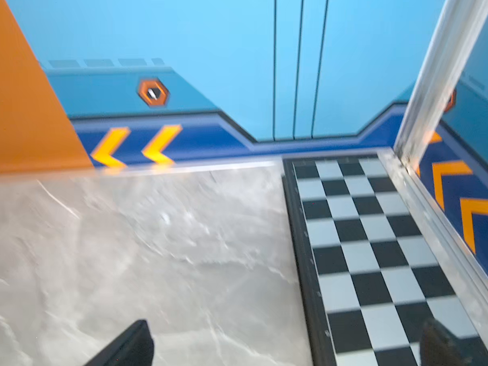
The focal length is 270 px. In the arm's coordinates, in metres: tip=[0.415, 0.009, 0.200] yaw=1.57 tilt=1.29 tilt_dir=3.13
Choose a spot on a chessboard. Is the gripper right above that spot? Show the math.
Chessboard: at (362, 262)
Spot straight below the gripper: below the image
Gap right in the image ~ 0.093 m
Gap up in the image ~ 0.133 m
Image right, in the arm's axes = (cos(yaw), sin(yaw)) = (cos(1.57), sin(1.57)) = (0.001, 1.000)
Image up, in the arm's axes = (-sin(yaw), cos(yaw)) = (-1.000, 0.001)
Move = gap right * image right + gap up * image up = 0.093 * (0.001, 1.000) + 0.133 * (-1.000, 0.001) = (-0.133, 0.093) m
Goal = tip + move = (0.415, 0.009) + (-0.133, 0.093) = (0.282, 0.102) m
Length of the move = sqrt((-0.133)**2 + 0.093**2) = 0.162 m
Lined up (within 0.02 m)? 0.162 >= 0.02, so no
